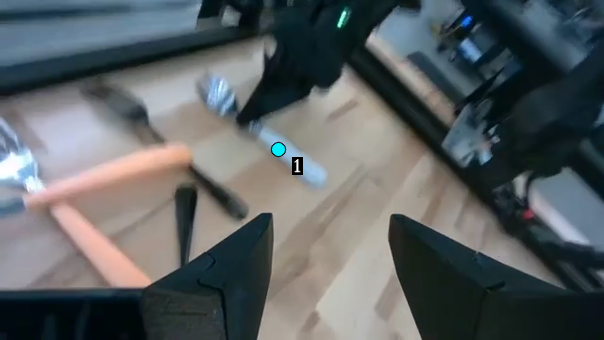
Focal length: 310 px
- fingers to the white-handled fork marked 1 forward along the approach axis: 21.6 centimeters.
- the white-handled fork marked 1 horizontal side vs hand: Left.
